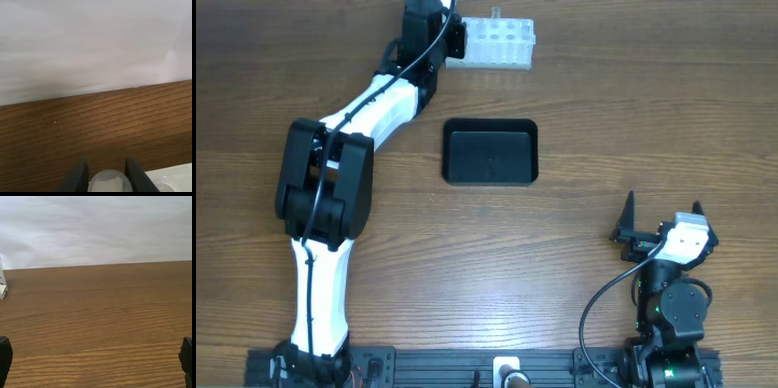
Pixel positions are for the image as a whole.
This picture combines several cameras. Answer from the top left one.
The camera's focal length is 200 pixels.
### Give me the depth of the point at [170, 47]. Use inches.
around 9.3 inches

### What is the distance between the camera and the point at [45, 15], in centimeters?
around 18.3 centimeters

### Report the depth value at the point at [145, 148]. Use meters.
around 0.220 meters

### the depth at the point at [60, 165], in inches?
around 8.3 inches

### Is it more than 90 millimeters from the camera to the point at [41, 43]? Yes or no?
yes

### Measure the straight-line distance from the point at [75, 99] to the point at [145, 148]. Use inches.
around 4.4 inches

